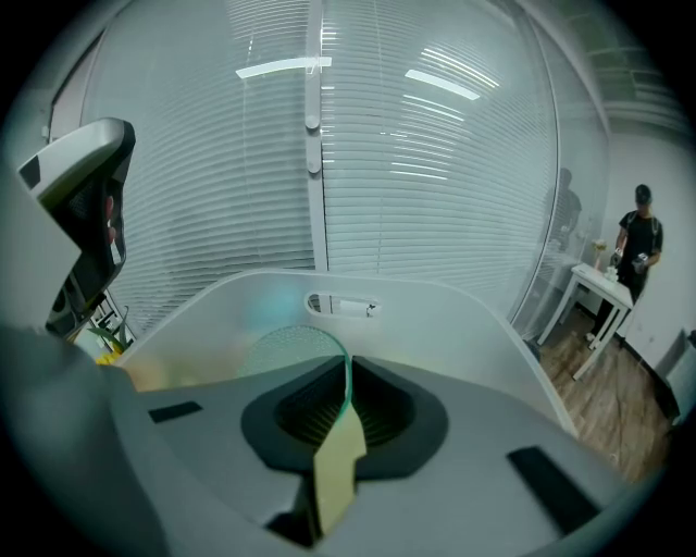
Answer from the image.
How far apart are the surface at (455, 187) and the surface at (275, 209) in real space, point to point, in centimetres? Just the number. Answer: 46.6
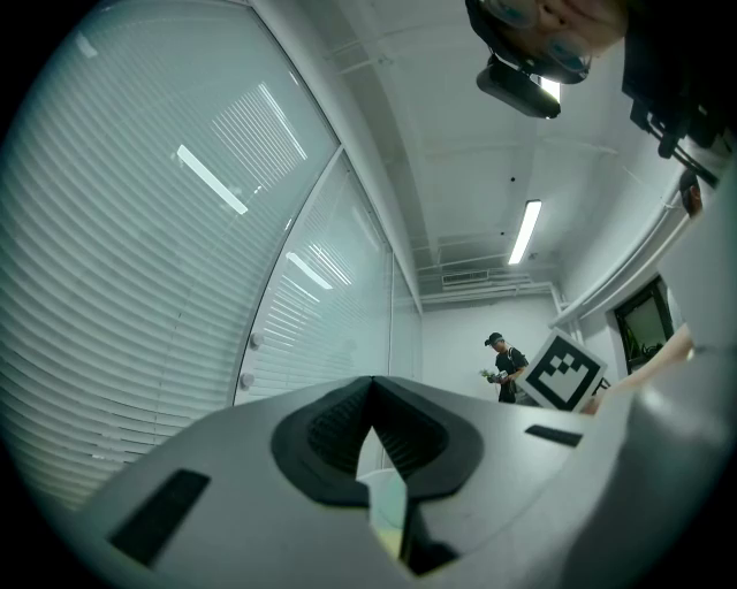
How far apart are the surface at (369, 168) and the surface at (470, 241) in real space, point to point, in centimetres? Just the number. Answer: 180.9
